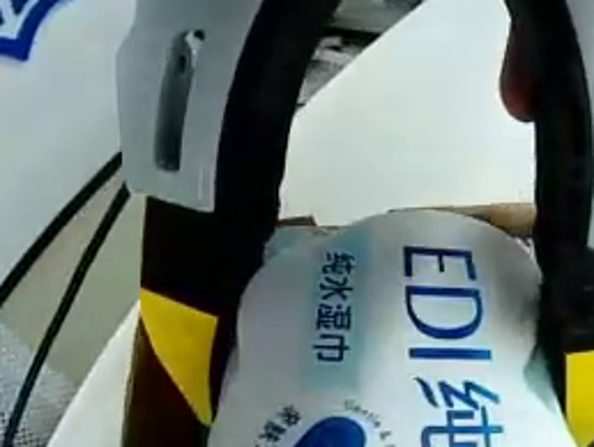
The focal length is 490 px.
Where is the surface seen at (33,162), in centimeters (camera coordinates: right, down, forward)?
(-85.7, -24.2, 141.5)

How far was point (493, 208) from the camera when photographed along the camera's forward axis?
0.585ft

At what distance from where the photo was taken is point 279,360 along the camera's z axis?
0.311 ft

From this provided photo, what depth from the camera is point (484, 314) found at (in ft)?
0.32

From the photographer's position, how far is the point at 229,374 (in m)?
0.10

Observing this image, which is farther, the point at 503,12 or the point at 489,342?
the point at 503,12

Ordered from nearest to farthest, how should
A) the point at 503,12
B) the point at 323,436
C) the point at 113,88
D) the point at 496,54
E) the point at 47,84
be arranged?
the point at 323,436, the point at 496,54, the point at 503,12, the point at 47,84, the point at 113,88

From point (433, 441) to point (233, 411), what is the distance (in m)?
0.04

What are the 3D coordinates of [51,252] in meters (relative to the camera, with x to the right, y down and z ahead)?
(-0.843, 0.049, 1.522)

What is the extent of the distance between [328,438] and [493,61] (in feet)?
1.59

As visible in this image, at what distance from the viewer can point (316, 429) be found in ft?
0.27

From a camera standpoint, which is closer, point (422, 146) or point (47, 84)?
point (422, 146)

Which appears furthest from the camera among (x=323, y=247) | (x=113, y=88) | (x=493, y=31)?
(x=113, y=88)

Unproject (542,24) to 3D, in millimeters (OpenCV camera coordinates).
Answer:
(37, -35, 68)

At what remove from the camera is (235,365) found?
99 millimetres

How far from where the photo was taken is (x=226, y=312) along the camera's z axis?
10.3 centimetres

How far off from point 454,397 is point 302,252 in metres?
0.05

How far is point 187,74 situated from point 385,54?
43.7cm

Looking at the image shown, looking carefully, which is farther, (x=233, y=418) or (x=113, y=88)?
(x=113, y=88)

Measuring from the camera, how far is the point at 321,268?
0.366 feet

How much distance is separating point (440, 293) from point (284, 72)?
0.06m

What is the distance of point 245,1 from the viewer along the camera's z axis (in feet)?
0.25

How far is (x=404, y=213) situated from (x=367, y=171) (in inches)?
8.81
